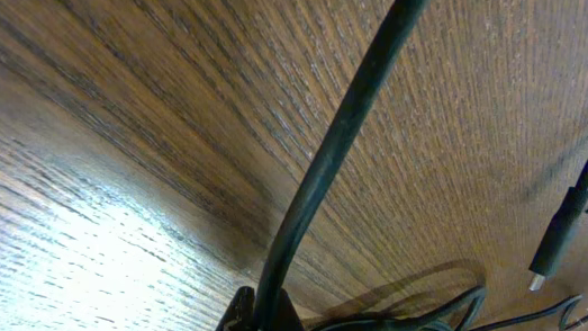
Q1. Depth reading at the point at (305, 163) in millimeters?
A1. 86 mm.

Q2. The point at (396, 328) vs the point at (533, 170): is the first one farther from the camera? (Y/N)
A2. Y.

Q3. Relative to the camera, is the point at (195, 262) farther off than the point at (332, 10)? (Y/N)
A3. Y.

